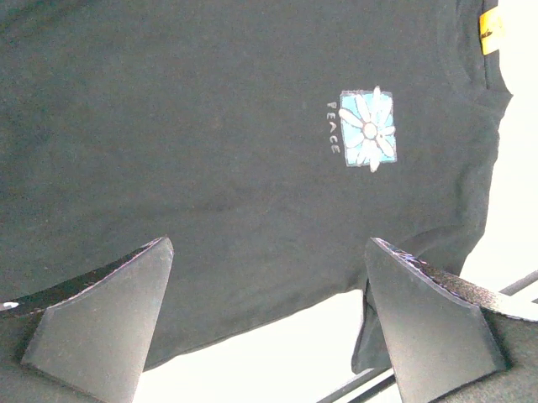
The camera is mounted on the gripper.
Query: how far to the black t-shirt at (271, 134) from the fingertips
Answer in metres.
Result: The black t-shirt at (271, 134) lies roughly 0.163 metres from the fingertips.
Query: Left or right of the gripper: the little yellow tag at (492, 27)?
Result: Measured against the claw, the little yellow tag at (492, 27) lies right.
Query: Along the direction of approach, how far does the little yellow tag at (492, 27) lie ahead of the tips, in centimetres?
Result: Depth-wise, along the approach, the little yellow tag at (492, 27) lies in front of the fingers by 33.7 centimetres.
